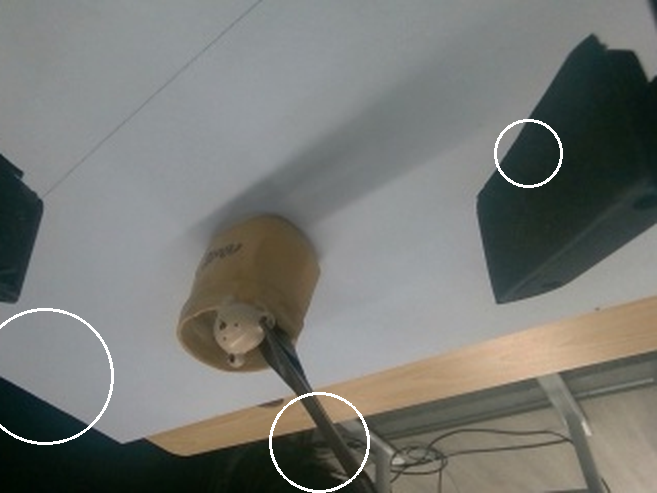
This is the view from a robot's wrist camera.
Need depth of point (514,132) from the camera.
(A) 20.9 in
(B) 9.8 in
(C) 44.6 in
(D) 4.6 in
B
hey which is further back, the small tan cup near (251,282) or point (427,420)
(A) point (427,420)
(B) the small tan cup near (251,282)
A
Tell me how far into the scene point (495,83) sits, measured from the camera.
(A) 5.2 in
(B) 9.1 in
B
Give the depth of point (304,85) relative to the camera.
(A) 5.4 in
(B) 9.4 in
B
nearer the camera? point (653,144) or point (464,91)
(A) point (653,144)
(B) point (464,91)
A
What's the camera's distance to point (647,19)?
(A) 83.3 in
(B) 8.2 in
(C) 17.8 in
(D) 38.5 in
B
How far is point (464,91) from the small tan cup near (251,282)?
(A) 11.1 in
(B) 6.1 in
B
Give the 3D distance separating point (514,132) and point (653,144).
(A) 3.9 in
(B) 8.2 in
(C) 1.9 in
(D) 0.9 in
B
